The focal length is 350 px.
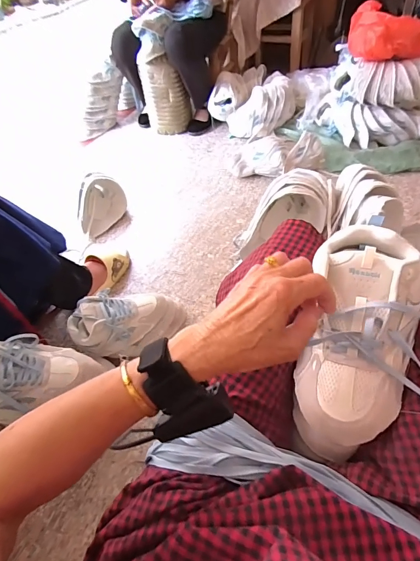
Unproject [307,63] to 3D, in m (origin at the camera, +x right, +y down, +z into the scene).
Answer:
(0.495, -1.100, 1.756)

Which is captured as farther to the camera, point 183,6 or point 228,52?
point 228,52

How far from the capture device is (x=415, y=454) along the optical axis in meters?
0.33

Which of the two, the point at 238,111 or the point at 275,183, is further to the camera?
the point at 238,111

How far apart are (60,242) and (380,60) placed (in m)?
1.19

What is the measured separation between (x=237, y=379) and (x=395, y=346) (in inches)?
6.58

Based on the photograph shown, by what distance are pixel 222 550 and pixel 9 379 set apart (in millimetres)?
497

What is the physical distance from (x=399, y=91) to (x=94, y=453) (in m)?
1.42

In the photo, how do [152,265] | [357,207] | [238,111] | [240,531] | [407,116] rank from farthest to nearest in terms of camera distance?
[238,111] → [407,116] → [152,265] → [357,207] → [240,531]

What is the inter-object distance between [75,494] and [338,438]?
59.4 cm

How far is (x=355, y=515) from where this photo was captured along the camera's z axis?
10.88 inches

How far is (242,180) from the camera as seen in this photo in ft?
4.38

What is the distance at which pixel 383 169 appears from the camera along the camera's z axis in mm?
1261

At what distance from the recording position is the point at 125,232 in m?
1.22

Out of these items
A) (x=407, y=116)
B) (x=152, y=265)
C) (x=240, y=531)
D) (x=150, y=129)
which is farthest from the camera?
(x=150, y=129)

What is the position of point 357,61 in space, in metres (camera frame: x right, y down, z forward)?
(0.509, -0.755, 1.189)

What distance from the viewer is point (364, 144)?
4.381 feet

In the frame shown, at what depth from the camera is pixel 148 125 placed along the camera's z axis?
1680mm

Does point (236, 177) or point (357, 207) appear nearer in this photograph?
point (357, 207)

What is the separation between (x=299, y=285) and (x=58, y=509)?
2.307 ft

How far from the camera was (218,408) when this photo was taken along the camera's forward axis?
31.1cm

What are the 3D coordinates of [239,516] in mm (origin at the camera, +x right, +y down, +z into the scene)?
(24, 186, 276)

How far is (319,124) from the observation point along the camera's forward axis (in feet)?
4.85
